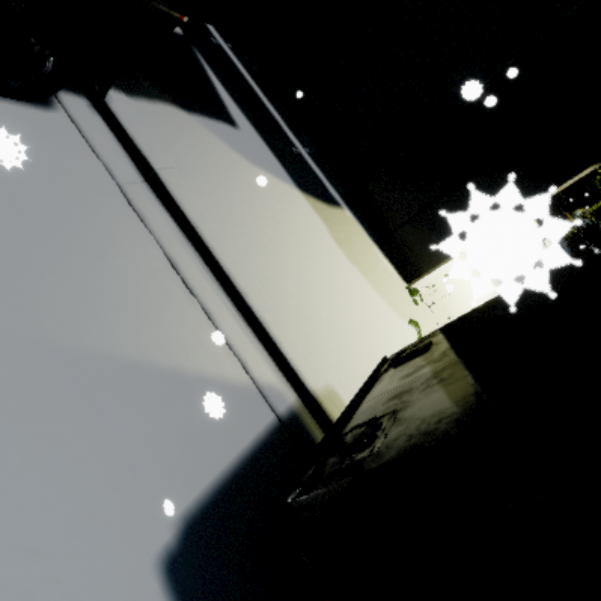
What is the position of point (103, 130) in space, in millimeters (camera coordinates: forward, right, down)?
(5295, -2257, -1953)

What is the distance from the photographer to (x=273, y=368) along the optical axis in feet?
17.3

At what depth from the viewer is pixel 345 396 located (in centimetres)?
566

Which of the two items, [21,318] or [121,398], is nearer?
[21,318]

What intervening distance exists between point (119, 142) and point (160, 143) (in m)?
0.48

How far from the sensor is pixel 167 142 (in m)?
5.76

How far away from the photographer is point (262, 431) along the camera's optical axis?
188 inches

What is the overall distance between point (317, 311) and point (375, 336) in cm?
123

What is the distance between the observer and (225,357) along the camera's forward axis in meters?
4.92

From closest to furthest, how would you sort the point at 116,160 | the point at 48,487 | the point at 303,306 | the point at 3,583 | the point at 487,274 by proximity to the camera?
the point at 487,274 < the point at 3,583 < the point at 48,487 < the point at 116,160 < the point at 303,306

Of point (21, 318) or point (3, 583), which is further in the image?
point (21, 318)

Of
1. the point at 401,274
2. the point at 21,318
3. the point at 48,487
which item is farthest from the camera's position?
the point at 401,274

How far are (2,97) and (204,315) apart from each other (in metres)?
2.99

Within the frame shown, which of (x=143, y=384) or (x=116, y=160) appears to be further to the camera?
(x=116, y=160)

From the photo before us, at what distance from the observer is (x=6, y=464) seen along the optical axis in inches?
117

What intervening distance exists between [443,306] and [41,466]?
804 centimetres

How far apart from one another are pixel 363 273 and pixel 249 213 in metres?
2.42

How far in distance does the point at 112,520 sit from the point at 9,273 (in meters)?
2.04

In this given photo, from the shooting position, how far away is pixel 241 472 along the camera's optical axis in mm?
4328

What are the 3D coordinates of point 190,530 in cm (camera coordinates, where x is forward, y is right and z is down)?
(368, -84, 176)

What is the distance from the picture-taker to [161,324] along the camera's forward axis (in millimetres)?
4528

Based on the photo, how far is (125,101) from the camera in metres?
5.52

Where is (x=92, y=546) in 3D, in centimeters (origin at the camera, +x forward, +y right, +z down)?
(312, -137, 162)
